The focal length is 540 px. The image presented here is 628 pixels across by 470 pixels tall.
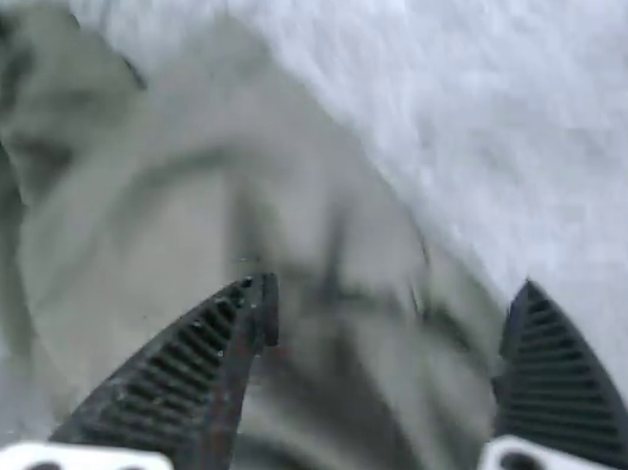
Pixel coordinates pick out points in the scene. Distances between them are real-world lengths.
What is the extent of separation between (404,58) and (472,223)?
0.191 feet

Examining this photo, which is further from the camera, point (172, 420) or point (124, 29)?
point (124, 29)

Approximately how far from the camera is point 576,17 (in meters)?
0.157

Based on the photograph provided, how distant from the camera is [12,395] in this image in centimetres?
21.0

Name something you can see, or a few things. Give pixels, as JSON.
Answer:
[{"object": "olive shirt", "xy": [176, 176]}]

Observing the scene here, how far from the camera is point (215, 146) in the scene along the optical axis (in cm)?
16.8

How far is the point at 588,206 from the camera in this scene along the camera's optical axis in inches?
6.96

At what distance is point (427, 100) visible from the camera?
0.550ft

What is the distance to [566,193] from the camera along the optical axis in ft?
0.576

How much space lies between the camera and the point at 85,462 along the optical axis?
75mm

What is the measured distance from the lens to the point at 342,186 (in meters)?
0.174

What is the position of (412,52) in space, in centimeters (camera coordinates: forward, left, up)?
(16.3, -3.0, 5.5)

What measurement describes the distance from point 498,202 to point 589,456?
110 mm

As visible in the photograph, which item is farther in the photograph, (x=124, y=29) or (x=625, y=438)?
(x=124, y=29)

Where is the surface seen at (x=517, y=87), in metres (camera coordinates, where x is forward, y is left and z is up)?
(0.165, -0.062, 0.045)

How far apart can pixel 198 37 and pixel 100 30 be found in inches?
1.18
